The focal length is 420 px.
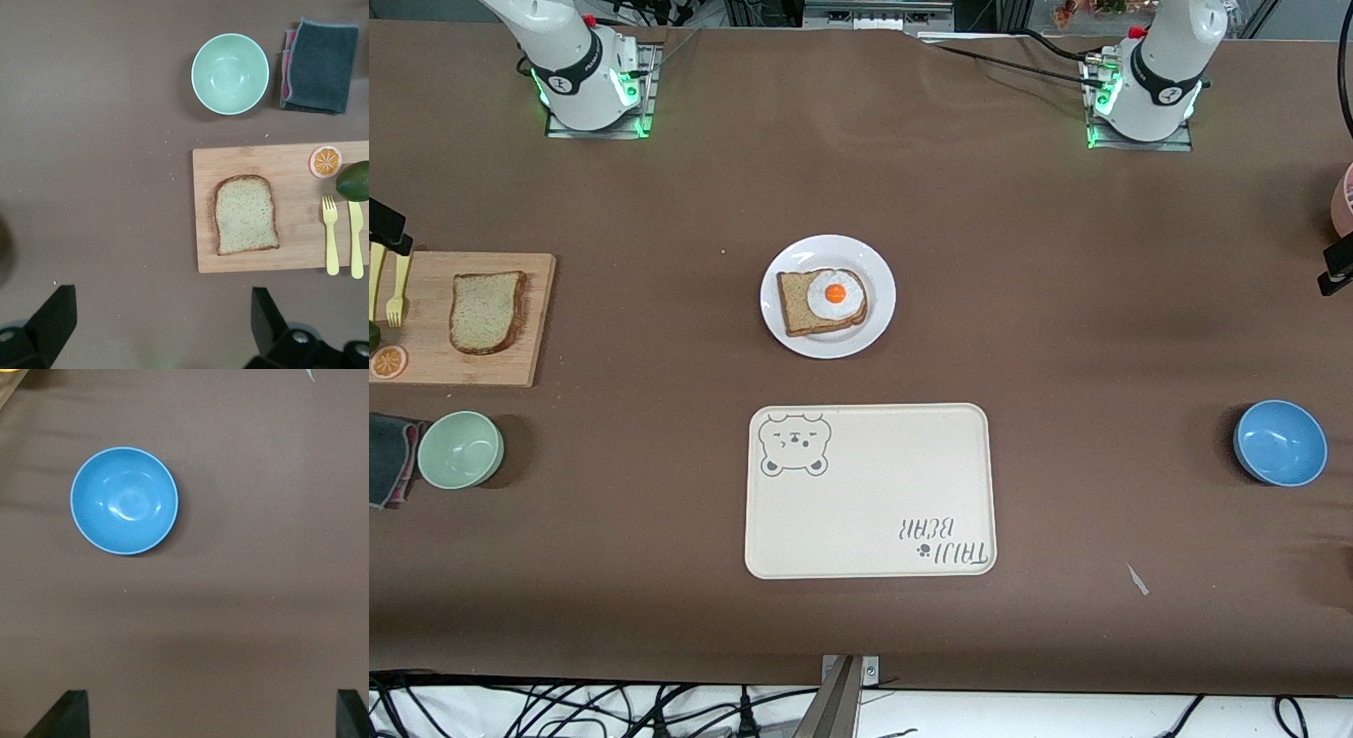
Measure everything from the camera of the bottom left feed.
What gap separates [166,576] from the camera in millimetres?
594

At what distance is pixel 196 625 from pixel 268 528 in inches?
6.66

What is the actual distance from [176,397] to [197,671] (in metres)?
0.381

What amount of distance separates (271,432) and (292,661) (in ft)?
1.060

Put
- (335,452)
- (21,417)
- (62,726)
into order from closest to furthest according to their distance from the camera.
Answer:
(62,726) < (335,452) < (21,417)

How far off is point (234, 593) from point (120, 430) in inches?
10.74

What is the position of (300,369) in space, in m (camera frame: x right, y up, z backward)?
(0.156, 0.249, -0.544)

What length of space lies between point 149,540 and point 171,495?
0.212 ft

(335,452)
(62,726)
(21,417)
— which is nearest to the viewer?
(62,726)

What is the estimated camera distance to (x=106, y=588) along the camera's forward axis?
606 millimetres

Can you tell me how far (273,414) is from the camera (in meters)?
0.554

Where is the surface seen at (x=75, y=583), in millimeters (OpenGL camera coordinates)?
(-150, -42, -610)

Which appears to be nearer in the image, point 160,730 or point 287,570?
point 287,570

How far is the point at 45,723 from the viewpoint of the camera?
0.133 m

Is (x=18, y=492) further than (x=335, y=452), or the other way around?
(x=18, y=492)

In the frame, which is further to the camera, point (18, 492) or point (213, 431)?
point (18, 492)

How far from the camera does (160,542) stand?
590mm

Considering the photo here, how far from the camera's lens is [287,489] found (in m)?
0.563

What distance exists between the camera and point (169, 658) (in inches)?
23.86

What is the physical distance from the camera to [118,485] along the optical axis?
0.569m

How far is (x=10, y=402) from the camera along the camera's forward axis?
1.943ft

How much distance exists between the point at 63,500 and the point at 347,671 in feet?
1.531

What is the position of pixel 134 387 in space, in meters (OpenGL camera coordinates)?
(-0.066, 0.225, -0.571)
